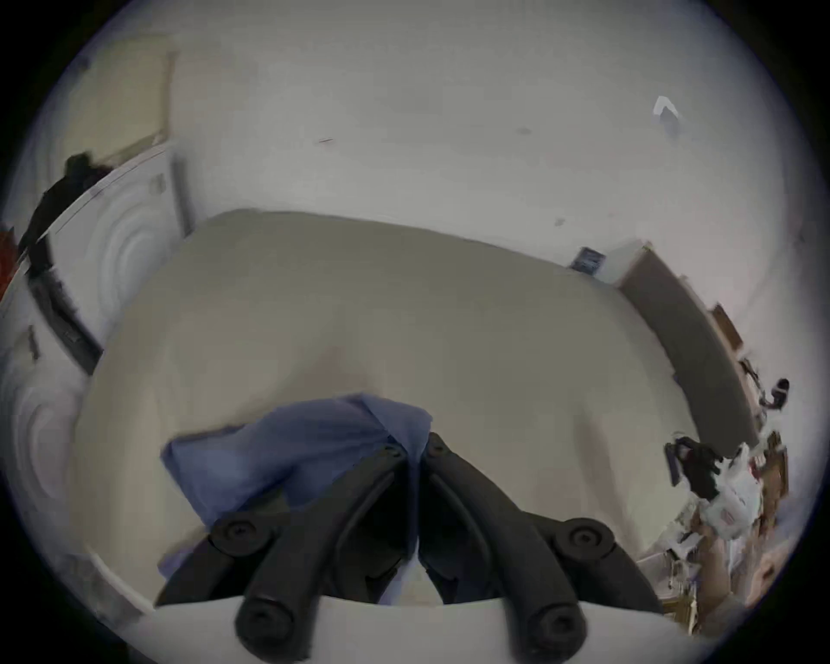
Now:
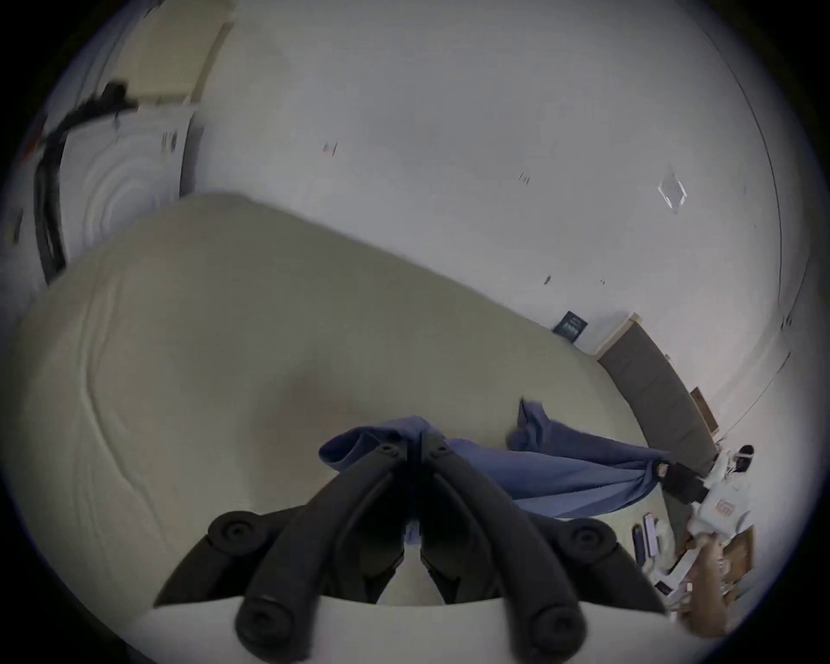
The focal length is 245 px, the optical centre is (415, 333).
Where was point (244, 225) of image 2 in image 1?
[267, 242]
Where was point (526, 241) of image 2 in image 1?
[533, 190]
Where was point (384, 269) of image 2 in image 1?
[409, 247]
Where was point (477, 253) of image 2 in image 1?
[489, 209]
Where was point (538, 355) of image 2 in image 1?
[562, 298]
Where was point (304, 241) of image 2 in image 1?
[329, 240]
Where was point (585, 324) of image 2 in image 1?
[602, 257]
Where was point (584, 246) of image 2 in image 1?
[589, 185]
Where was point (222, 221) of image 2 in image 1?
[244, 244]
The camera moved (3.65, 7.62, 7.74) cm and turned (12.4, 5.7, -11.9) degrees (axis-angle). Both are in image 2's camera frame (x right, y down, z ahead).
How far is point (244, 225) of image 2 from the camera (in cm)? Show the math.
Match in image 1: (267, 242)
Lens distortion: too large to triangulate
Depth by eye ≈ 53.7 cm
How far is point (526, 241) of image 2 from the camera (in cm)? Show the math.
Match in image 1: (533, 190)
Lens distortion: too large to triangulate
Depth by eye ≈ 83.6 cm
